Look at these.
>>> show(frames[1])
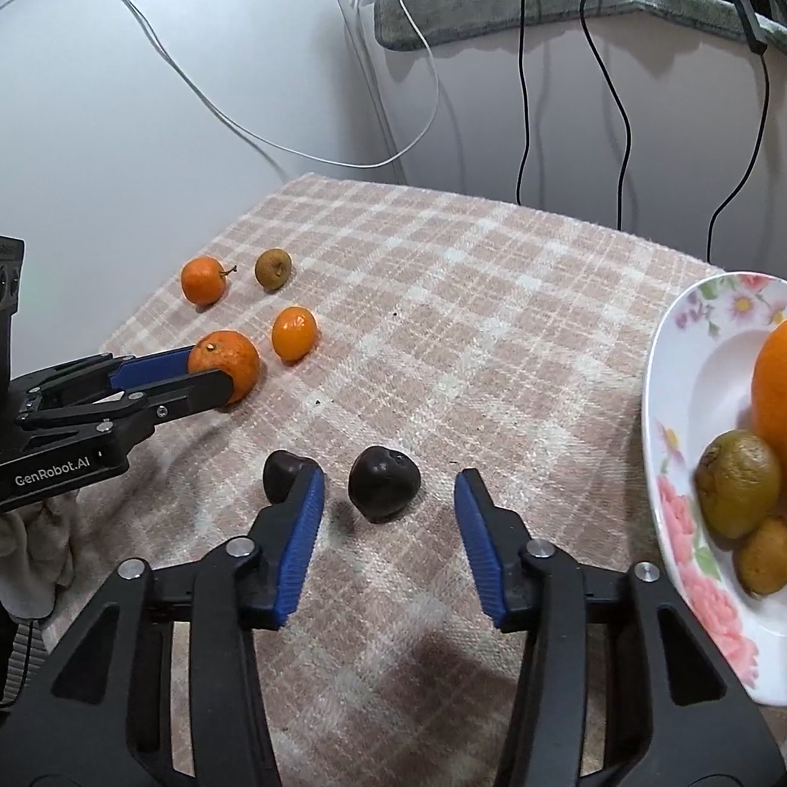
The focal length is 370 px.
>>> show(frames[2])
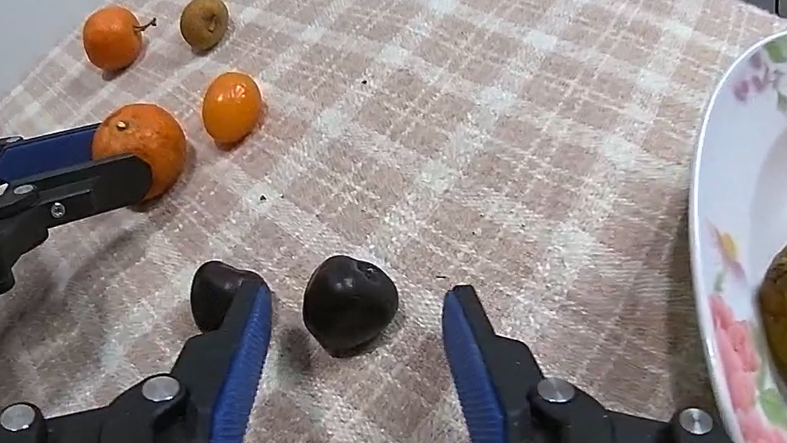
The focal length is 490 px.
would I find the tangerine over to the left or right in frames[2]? left
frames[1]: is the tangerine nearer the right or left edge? left
